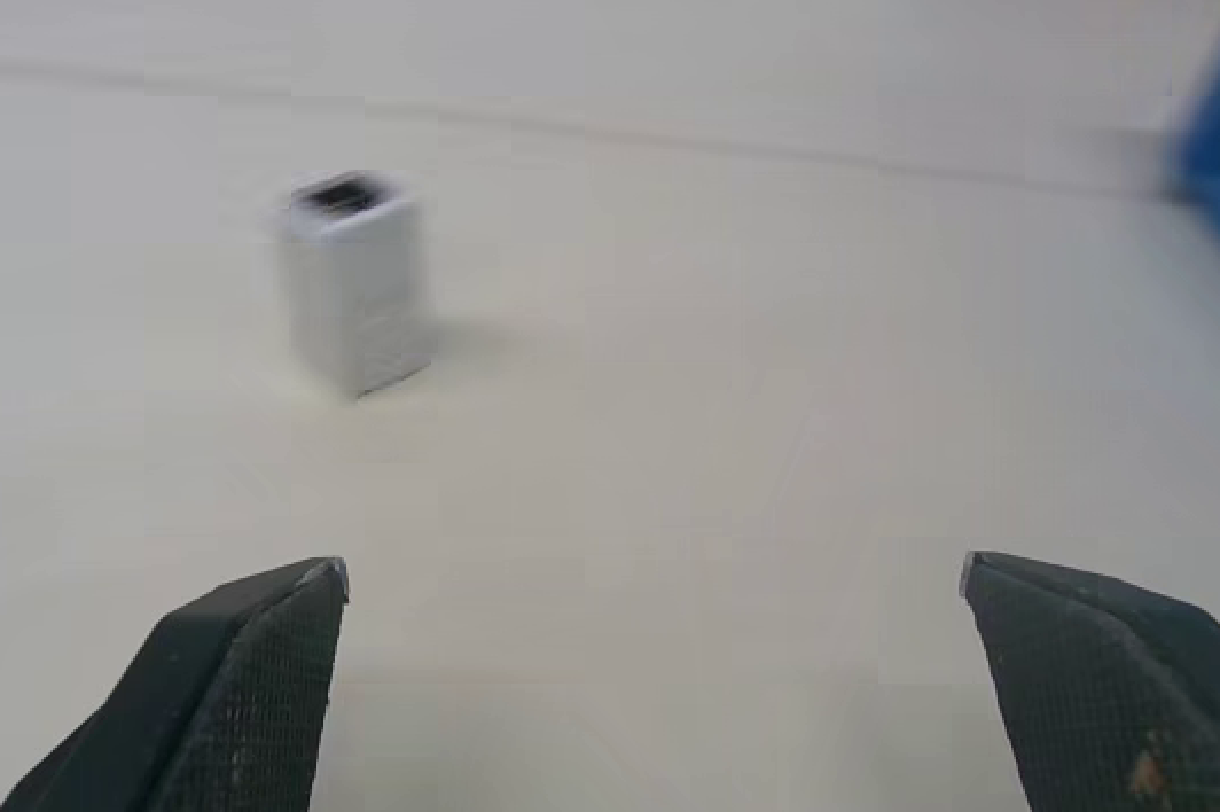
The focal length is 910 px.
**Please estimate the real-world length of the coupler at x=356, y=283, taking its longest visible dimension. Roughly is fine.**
4 cm

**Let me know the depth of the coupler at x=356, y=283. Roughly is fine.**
16 cm

